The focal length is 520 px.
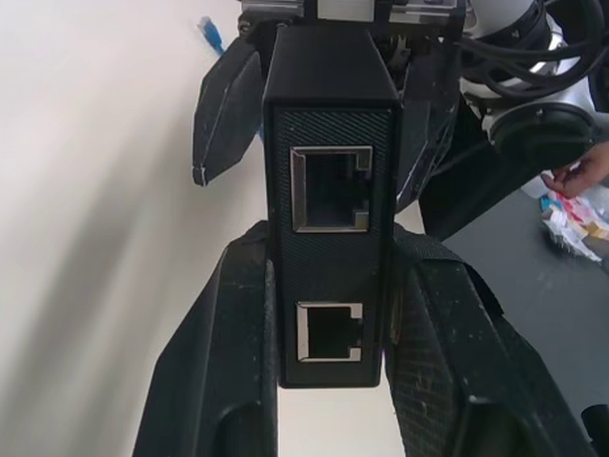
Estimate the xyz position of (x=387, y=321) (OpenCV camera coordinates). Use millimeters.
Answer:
(14, 16, 90)

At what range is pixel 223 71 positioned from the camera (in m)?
0.144

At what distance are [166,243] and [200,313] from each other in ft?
0.775

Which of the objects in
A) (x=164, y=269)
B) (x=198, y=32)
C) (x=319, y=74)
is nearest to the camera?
(x=319, y=74)

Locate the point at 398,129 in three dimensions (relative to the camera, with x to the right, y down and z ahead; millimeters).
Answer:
(14, -15, 78)

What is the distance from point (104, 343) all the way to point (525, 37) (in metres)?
0.283

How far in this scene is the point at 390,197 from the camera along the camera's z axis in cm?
8.2

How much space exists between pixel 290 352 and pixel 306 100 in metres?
0.044

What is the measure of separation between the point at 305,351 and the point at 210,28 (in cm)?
47.6

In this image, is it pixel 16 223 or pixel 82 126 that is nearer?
pixel 16 223

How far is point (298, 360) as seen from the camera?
0.305 ft

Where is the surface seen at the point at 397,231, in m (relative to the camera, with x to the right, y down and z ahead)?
(0.016, 0.000, 0.091)

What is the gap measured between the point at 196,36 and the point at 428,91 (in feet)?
1.329

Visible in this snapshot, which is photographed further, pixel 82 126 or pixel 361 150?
pixel 82 126

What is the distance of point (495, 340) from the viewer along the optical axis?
0.065 metres

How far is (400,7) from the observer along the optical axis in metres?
0.165

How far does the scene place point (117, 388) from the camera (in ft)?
0.756

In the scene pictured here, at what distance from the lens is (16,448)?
19.7 centimetres

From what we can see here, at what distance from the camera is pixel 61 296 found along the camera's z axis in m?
0.247

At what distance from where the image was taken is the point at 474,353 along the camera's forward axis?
0.207 ft

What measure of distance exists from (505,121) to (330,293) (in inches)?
11.70

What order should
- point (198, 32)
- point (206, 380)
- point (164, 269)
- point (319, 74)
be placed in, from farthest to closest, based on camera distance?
point (198, 32) > point (164, 269) > point (319, 74) > point (206, 380)

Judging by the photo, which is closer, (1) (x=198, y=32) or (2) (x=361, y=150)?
(2) (x=361, y=150)
